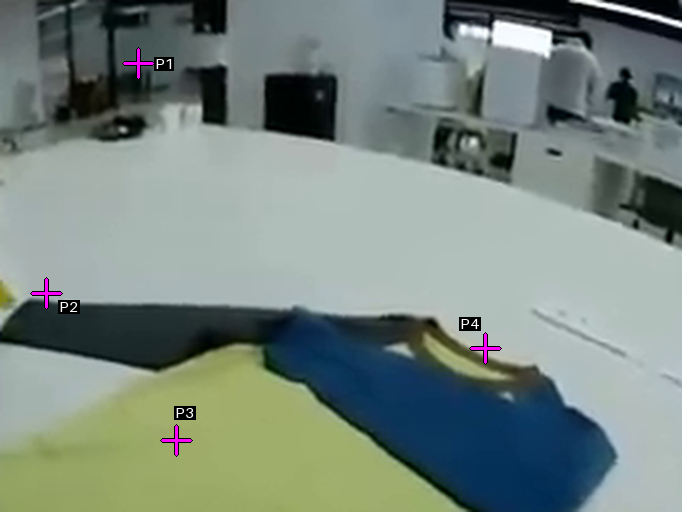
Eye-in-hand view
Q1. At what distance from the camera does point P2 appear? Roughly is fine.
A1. Roughly 581 mm.

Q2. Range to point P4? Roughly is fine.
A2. Roughly 525 mm.

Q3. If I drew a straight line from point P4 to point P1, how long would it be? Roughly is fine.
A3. Roughly 6249 mm.

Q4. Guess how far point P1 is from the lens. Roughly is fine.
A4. Roughly 5710 mm.

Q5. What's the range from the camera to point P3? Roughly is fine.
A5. Roughly 362 mm.

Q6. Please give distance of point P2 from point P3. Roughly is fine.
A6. Roughly 340 mm.

